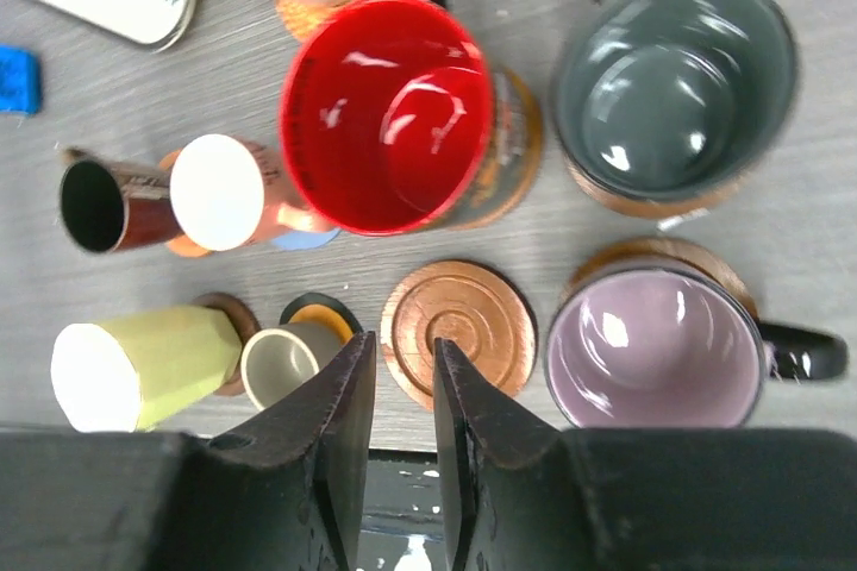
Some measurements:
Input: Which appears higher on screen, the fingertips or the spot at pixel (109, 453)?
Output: The fingertips.
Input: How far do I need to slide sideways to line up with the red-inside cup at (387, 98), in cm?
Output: left by 1.1
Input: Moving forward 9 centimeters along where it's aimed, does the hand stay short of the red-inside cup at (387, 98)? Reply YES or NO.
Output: YES.
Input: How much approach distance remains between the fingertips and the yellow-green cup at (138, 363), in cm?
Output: 8.7
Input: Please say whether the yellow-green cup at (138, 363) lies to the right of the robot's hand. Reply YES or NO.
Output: NO.
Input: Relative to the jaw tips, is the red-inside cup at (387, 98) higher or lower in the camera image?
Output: Higher.
